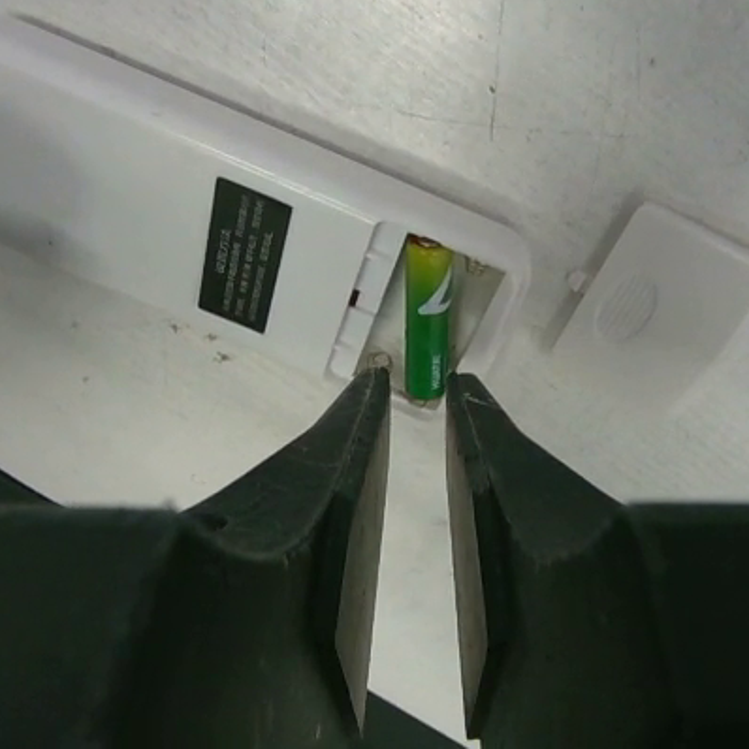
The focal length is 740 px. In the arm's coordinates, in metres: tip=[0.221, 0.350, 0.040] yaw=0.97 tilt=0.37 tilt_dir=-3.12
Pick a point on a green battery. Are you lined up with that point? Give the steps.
Green battery: pixel (426, 260)
Going straight down, the gripper lands at: (435, 331)
Gap right in the image ≈ -0.002 m
Gap up in the image ≈ 0.019 m
Image right, in the arm's axes = (cos(yaw), sin(yaw)) = (cos(0.97), sin(0.97)) = (0.565, 0.825)
Image up, in the arm's axes = (-sin(yaw), cos(yaw)) = (-0.825, 0.565)
Move = gap right × image right + gap up × image up = -0.002 × (0.565, 0.825) + 0.019 × (-0.825, 0.565) = (-0.017, 0.009) m
New position = tip + move = (0.221, 0.350) + (-0.017, 0.009) = (0.204, 0.359) m
Distance to move = √((-0.017)² + 0.009²) = 0.019 m
Lined up (within 0.02 m)? 0.019 < 0.02, so yes
